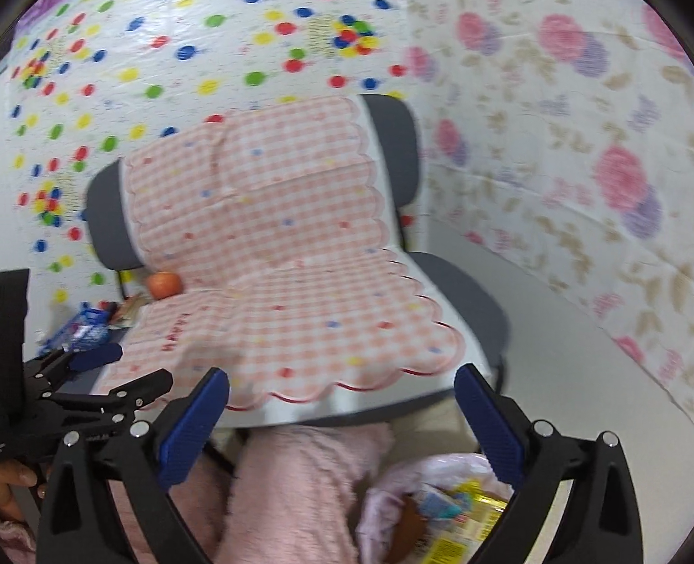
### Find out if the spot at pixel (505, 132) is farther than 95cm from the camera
No.

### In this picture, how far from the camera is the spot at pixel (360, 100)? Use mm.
The depth is 512mm.

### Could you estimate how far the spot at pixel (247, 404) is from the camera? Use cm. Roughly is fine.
Its depth is about 29cm.

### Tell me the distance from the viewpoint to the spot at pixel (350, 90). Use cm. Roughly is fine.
65cm.

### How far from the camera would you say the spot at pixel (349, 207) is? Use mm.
The camera is 570mm from the spot at pixel (349, 207).

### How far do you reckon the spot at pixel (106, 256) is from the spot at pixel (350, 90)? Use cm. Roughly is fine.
The distance is about 78cm.

